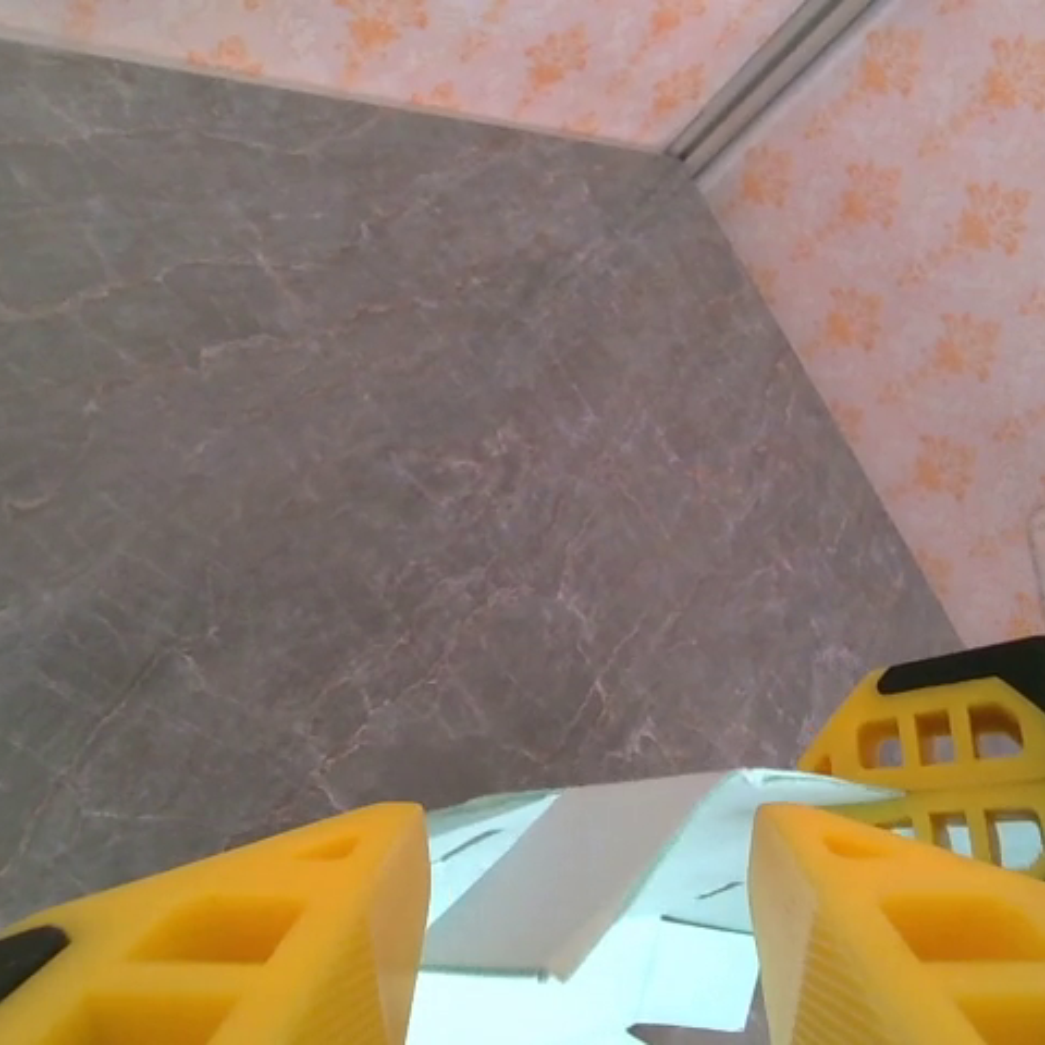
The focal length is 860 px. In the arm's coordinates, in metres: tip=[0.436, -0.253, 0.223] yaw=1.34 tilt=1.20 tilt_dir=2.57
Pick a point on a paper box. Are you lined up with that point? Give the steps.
Paper box: at (588, 861)
Where the gripper would land if lowered straight down: (91, 1006)
Error right in the picture ≈ 0.018 m
Error up in the picture ≈ 0.004 m
Picture right, in the arm's axes = (cos(yaw), sin(yaw)) = (cos(1.34), sin(1.34)) = (0.229, 0.973)
Picture up, in the arm's axes = (-sin(yaw), cos(yaw)) = (-0.973, 0.229)
Move = error right × picture right + error up × picture up = 0.018 × (0.229, 0.973) + 0.004 × (-0.973, 0.229) = (0.000, 0.018) m
Target = tip + move = (0.436, -0.253) + (0.000, 0.018) = (0.436, -0.235) m
Length of the move = √(0.000² + 0.018²) = 0.018 m
Lined up (within 0.02 m)? 0.018 < 0.02, so yes
